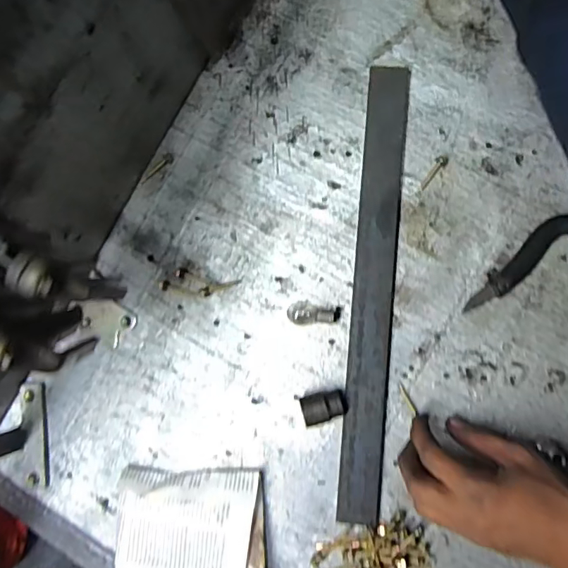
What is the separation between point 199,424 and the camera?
0.486 m

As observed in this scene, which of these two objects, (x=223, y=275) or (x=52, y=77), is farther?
(x=223, y=275)

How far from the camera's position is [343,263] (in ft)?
1.573

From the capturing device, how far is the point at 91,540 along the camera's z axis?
497 millimetres

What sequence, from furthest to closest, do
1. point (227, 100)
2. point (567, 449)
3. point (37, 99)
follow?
point (227, 100) → point (567, 449) → point (37, 99)

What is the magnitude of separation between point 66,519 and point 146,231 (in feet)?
1.014

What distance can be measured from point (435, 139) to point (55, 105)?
339 millimetres

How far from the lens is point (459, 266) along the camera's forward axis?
18.40 inches

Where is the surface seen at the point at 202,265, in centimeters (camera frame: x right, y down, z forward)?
(-8.4, -1.9, 49.9)

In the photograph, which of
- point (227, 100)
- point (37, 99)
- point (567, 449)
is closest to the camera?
point (37, 99)

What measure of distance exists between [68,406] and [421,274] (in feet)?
1.271

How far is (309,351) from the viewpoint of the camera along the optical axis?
1.567 ft

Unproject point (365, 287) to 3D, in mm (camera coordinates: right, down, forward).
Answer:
(79, 3, 467)

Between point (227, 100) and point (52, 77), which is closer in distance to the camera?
point (52, 77)

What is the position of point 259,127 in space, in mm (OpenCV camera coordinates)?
(-25, -162, 500)

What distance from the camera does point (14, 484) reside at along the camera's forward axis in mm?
508

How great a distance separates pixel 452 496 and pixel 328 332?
177 mm

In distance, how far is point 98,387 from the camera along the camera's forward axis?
504 mm

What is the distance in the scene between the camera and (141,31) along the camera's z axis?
1.278 feet

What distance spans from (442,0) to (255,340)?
15.38 inches

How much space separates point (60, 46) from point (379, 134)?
0.938ft

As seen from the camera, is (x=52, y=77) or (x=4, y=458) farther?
(x=4, y=458)

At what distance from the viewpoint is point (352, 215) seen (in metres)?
0.482
